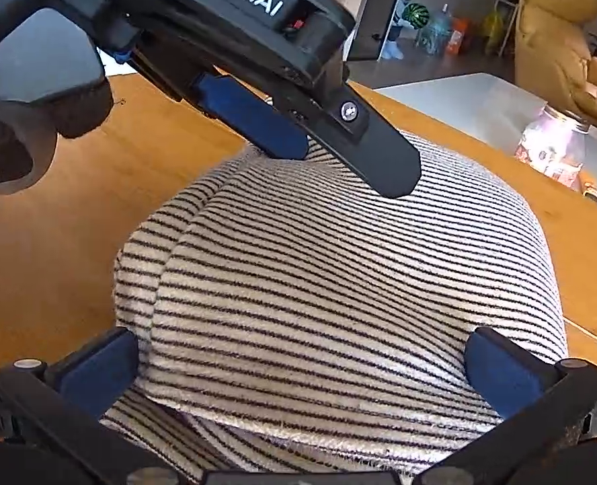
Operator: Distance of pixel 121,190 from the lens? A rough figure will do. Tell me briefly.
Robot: About 28 cm.
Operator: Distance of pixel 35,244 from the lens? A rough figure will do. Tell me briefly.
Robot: About 22 cm.
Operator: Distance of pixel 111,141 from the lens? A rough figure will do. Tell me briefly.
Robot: About 32 cm.
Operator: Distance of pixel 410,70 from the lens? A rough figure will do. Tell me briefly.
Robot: About 322 cm.
